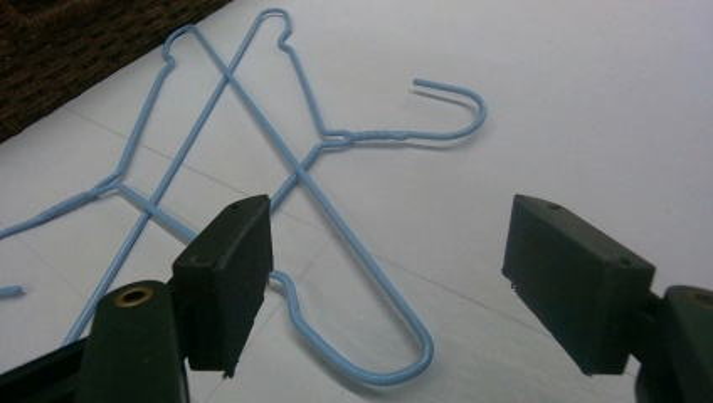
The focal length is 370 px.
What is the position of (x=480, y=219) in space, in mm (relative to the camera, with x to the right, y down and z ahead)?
(61, 9, 178)

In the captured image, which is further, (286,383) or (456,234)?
(456,234)

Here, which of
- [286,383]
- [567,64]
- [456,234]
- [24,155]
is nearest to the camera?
[286,383]

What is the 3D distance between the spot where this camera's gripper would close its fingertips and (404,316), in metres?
0.06

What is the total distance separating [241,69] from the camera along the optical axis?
1.012 feet

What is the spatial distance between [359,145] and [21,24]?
0.28 meters

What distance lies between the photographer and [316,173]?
217 millimetres

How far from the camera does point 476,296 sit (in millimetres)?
155

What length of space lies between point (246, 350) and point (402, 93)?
0.19 metres

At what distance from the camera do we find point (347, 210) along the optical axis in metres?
0.20

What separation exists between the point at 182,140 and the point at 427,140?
6.72 inches

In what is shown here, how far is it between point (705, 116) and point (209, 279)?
0.26m

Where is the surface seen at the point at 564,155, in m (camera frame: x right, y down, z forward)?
(0.112, -0.024, 0.195)

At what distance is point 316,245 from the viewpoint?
0.18m

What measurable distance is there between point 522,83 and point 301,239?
0.17 meters

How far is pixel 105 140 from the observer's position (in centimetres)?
27.3

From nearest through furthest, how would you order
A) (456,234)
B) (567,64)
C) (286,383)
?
(286,383)
(456,234)
(567,64)

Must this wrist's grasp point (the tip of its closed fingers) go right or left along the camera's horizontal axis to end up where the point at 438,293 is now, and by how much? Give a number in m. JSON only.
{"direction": "right", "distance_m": 0.027}

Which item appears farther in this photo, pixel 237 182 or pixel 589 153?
pixel 237 182

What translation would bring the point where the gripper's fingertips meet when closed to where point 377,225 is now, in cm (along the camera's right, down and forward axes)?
(0.2, 0.6, 7.3)

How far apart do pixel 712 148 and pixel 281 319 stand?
0.744 feet

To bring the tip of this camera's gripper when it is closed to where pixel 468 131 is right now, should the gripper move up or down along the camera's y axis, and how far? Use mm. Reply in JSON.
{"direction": "up", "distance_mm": 47}

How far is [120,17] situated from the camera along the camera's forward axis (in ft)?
1.08

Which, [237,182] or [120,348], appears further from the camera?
[237,182]

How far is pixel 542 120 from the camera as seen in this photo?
0.21m

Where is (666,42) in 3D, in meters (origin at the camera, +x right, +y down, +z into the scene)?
(0.206, -0.105, 0.241)

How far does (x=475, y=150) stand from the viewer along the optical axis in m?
0.21
